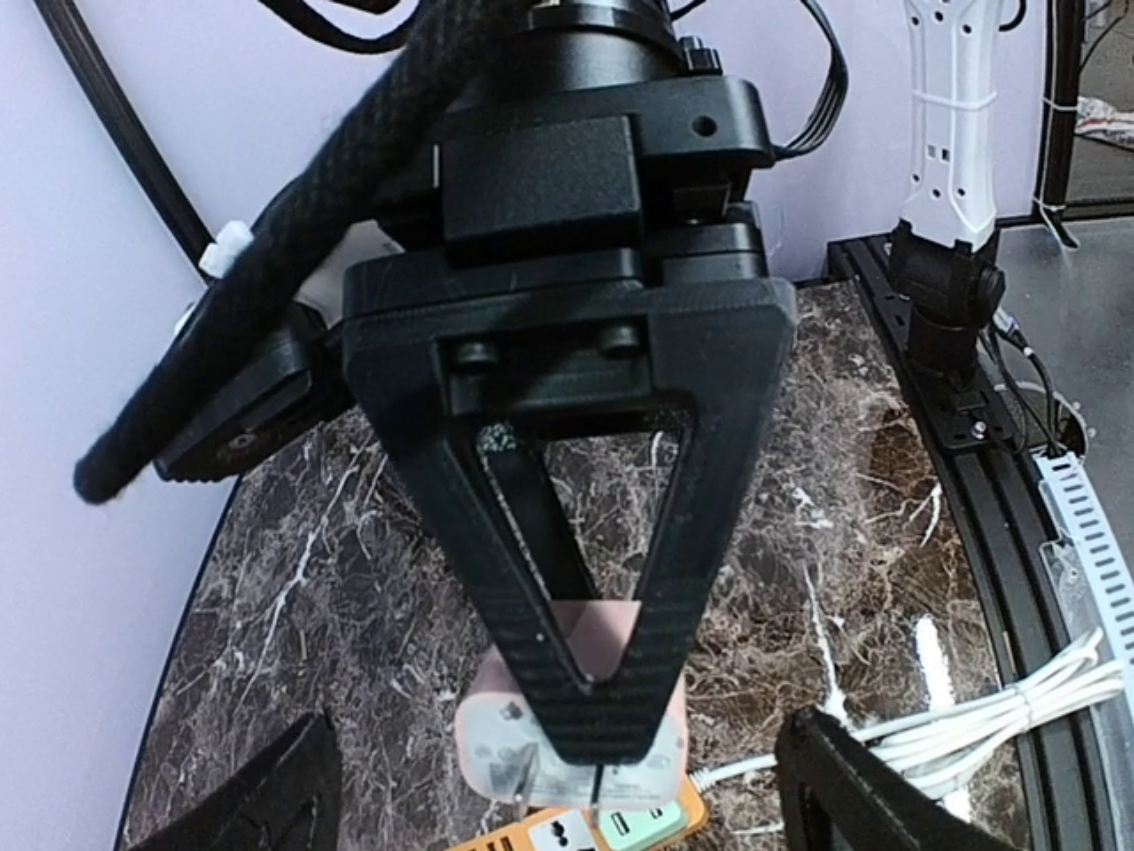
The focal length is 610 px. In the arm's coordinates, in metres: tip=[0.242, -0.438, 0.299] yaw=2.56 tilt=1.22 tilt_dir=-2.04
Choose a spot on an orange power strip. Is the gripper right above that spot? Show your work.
Orange power strip: at (550, 823)
Spot straight below the gripper: (567, 749)
Gap right in the picture ≈ -0.085 m
Gap up in the picture ≈ 0.022 m, after correcting for the viewing angle (in raw pixels, the point is below the landing spot)
Picture right, in the arm's axes = (cos(yaw), sin(yaw)) = (cos(2.56), sin(2.56)) = (-0.836, 0.549)
Picture up, in the arm's axes = (-sin(yaw), cos(yaw)) = (-0.549, -0.836)
Move = gap right × picture right + gap up × picture up = -0.085 × (-0.836, 0.549) + 0.022 × (-0.549, -0.836) = (0.059, -0.065) m
New position = tip + move = (0.242, -0.438) + (0.059, -0.065) = (0.301, -0.503) m
Distance to move = √(0.059² + (-0.065)²) = 0.088 m
Lined up (within 0.02 m)? 0.088 ≥ 0.02, so no
